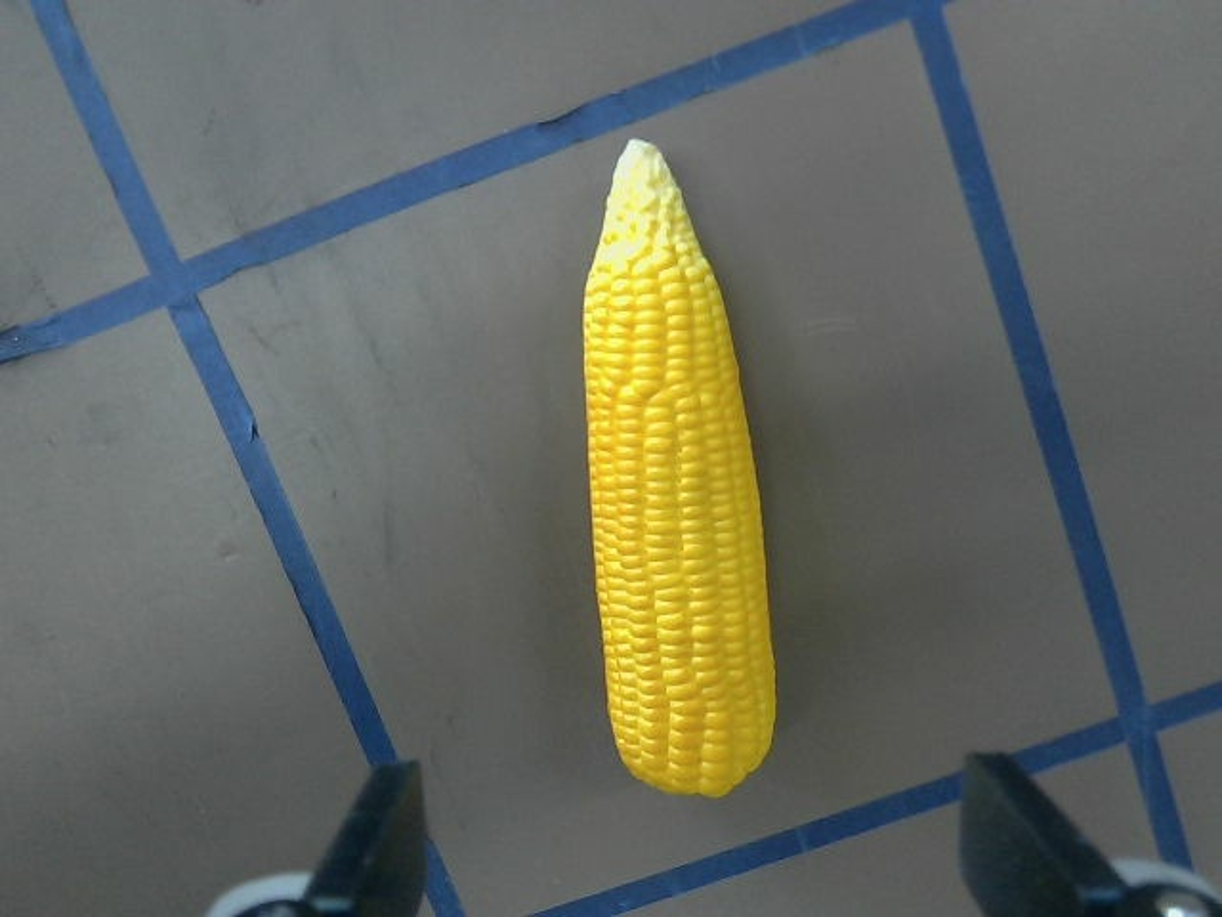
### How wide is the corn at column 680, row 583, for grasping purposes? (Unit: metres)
0.045 metres

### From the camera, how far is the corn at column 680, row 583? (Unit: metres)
0.234 metres

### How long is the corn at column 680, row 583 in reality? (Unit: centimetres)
18.0 centimetres

